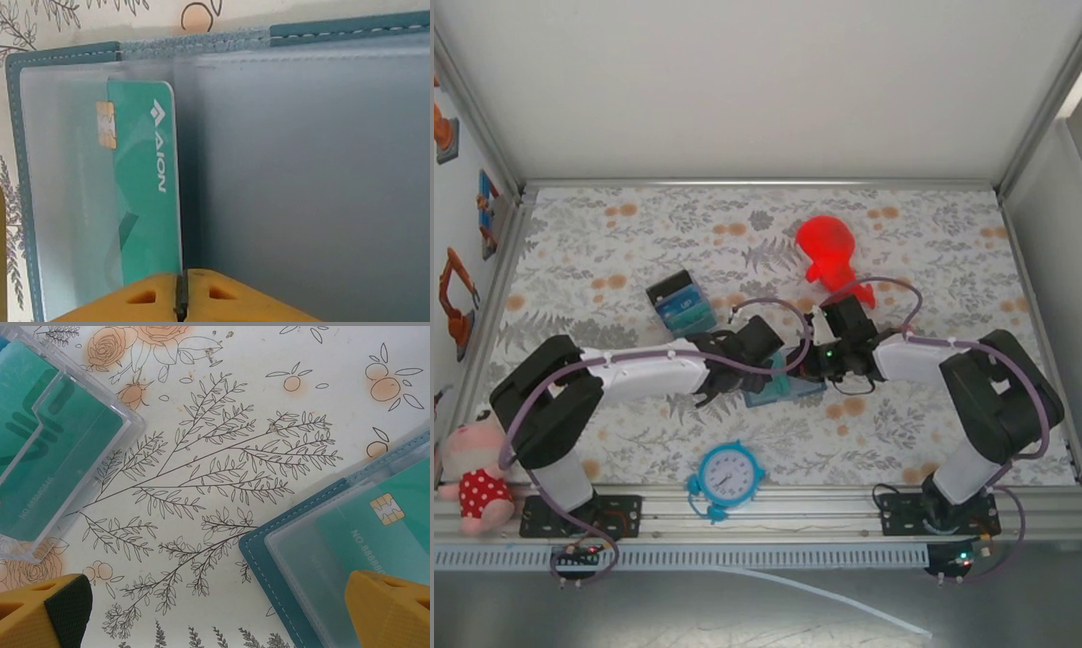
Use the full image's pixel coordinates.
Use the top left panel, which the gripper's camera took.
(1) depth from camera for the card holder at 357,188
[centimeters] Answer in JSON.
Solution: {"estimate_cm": 8.4}
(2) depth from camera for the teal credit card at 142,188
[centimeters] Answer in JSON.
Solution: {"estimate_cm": 10.6}
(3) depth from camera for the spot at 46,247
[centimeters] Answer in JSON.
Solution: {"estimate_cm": 15.9}
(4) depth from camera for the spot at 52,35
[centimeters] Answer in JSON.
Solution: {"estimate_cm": 13.8}
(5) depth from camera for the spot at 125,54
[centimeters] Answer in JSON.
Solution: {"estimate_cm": 11.8}
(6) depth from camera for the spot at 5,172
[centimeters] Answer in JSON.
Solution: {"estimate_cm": 17.2}
